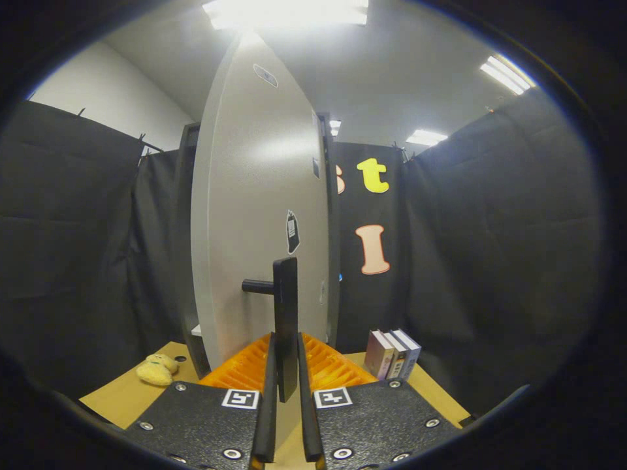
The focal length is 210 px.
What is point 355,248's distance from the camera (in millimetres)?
1200

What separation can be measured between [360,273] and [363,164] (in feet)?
2.63

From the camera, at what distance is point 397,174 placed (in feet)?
4.38

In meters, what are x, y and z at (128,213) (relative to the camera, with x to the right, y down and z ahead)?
(-1.110, -0.167, 0.935)

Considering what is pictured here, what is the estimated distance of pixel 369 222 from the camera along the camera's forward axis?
4.080 feet

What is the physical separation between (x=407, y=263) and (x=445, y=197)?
1.589 feet

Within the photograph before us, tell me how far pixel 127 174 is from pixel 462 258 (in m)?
1.97

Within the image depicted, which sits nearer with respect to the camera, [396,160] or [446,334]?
[446,334]

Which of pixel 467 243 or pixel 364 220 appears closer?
pixel 467 243

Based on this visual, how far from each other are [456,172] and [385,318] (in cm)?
99.9

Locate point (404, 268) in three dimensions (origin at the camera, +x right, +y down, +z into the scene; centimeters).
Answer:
(54.4, 22.1, 117.8)

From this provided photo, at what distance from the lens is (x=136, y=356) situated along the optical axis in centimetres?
71.5

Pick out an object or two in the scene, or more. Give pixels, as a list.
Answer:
- cabinet door [258,215]
- small yellow plush toy [157,369]
- tan wooden tabletop [128,398]

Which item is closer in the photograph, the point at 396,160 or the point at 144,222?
the point at 144,222

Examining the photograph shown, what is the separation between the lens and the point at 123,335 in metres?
0.70

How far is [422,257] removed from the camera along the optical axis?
107.2 centimetres

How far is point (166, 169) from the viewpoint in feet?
3.65

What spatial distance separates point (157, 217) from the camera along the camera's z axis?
1022mm
